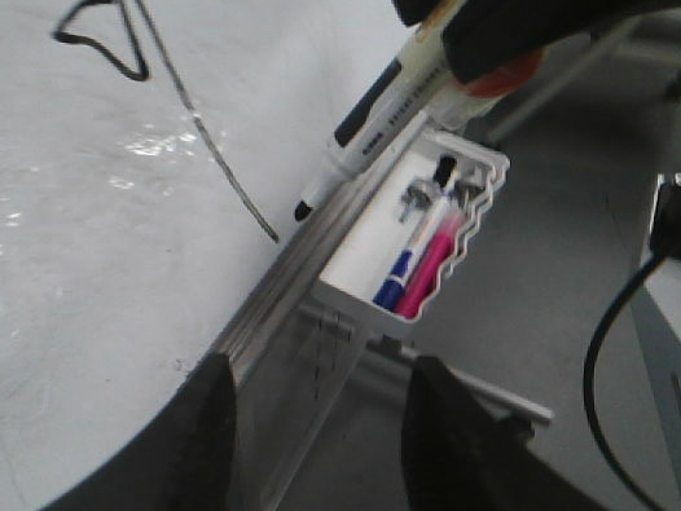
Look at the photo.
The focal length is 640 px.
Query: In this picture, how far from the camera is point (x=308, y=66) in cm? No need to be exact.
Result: 31
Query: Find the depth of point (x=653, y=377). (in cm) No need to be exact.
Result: 45
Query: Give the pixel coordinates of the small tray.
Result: (x=426, y=246)
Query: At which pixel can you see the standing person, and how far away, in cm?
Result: not found
